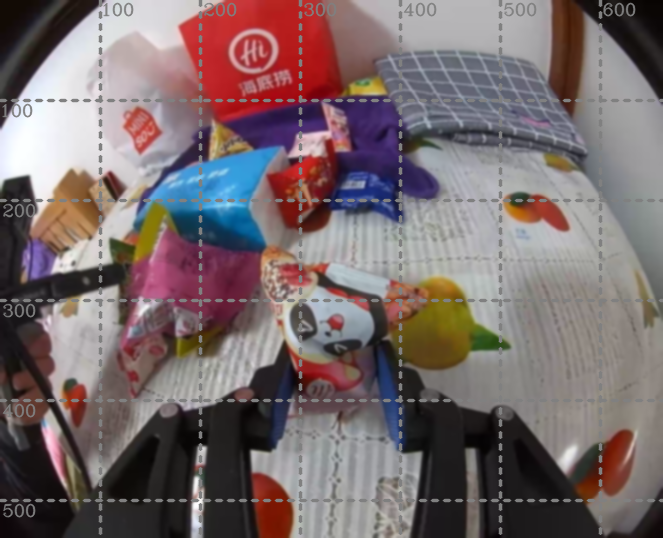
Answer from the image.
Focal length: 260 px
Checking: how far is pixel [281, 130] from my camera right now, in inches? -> Somewhere near 13.8 inches.
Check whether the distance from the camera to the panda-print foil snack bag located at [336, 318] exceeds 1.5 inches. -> Yes.
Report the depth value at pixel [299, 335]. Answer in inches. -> Estimated at 3.6 inches.
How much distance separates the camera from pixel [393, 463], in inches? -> The depth is 4.2 inches.
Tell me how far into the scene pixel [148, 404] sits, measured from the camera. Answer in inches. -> Approximately 5.6 inches.
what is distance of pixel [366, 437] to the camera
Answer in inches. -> Approximately 4.7 inches.
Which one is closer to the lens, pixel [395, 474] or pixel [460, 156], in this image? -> Pixel [395, 474].
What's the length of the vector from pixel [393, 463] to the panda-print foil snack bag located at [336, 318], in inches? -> Around 3.6 inches.
